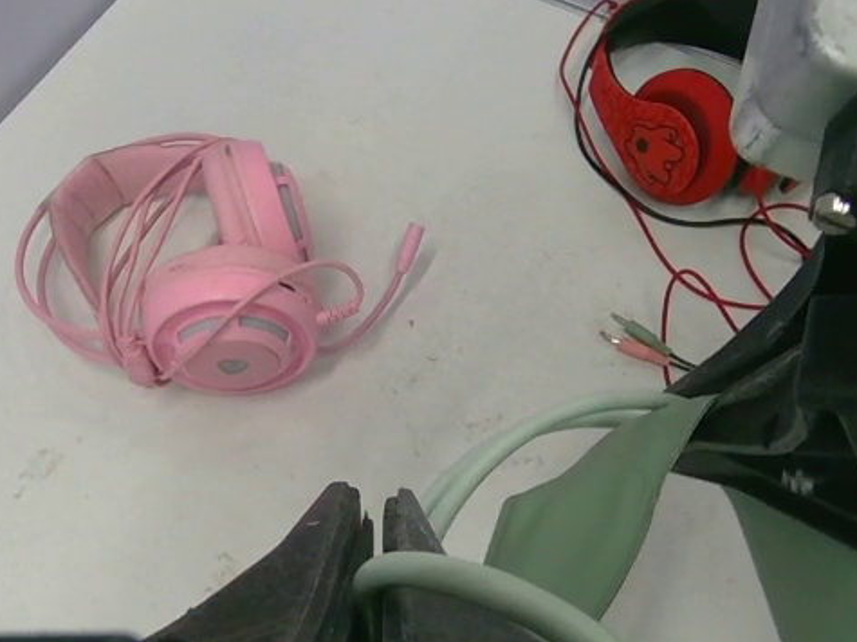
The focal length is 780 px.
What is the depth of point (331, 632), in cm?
8.5
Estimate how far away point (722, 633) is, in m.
0.438
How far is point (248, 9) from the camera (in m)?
0.632
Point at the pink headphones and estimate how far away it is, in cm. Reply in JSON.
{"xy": [211, 321], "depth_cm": 42.2}
